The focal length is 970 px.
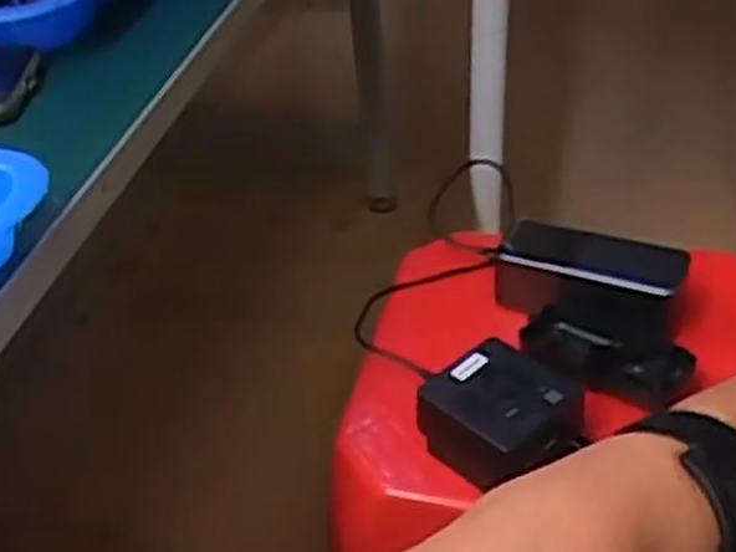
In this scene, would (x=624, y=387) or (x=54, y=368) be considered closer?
(x=624, y=387)

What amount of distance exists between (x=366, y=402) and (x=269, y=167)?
0.934 meters

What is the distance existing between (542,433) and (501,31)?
57.2 centimetres

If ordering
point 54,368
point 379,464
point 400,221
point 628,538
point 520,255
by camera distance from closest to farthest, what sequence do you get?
point 628,538
point 379,464
point 520,255
point 54,368
point 400,221

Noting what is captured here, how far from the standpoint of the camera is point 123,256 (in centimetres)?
139.7

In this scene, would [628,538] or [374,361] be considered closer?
[628,538]

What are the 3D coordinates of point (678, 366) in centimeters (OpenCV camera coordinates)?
(20.4, 5.9, 65.2)

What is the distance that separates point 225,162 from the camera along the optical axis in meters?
1.490

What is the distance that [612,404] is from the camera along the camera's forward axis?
2.099 feet

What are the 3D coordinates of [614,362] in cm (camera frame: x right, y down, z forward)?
(16.4, 5.7, 65.6)

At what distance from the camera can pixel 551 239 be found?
700 millimetres

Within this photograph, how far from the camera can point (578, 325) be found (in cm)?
67.8

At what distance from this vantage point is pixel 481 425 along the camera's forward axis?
57.4 cm

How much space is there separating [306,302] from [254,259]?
0.106 metres

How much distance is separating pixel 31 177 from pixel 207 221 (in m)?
1.089

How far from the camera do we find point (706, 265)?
2.449 ft

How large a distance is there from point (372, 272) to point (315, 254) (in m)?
0.092

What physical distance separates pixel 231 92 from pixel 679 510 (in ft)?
4.103

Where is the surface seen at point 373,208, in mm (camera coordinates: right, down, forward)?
(9, -108, 1548)

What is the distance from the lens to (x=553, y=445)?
587mm

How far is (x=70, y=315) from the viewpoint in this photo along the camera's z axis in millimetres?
1357

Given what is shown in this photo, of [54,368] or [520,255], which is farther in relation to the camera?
[54,368]

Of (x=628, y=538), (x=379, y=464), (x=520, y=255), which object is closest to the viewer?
(x=628, y=538)
